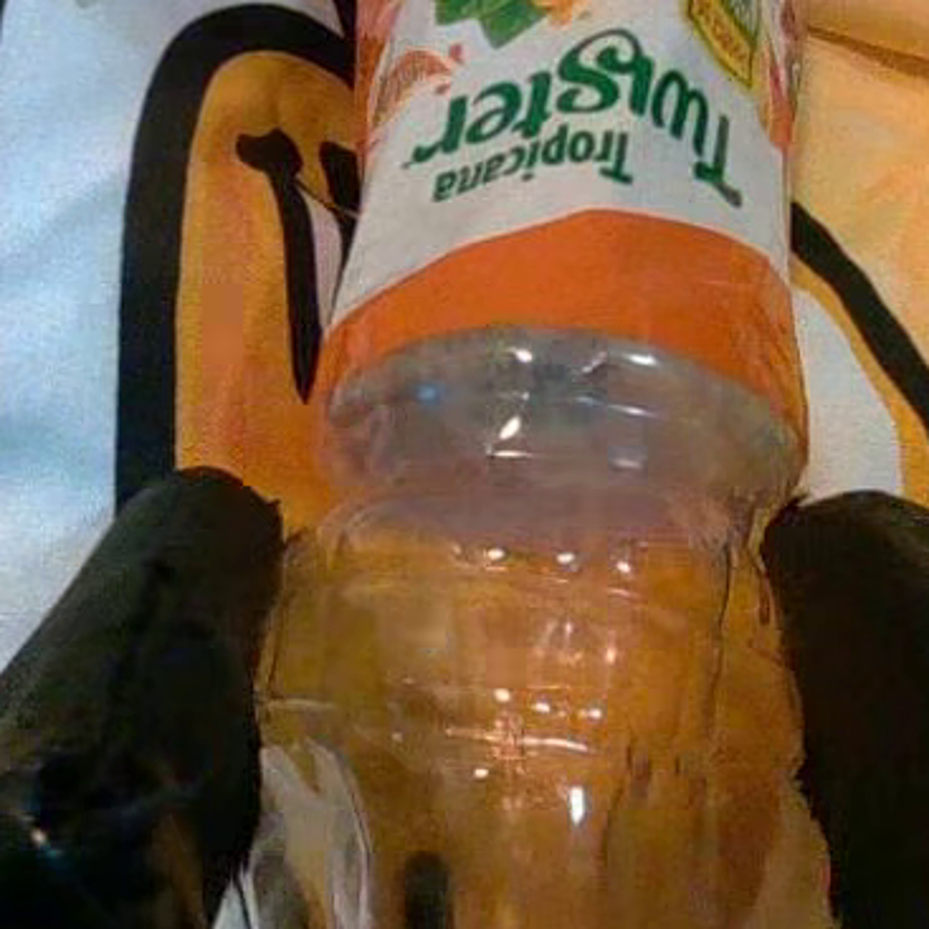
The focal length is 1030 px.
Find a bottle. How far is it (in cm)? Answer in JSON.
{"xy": [499, 864], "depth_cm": 7.5}
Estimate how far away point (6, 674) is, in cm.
7.0
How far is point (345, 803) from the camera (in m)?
0.081
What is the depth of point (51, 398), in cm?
11.8
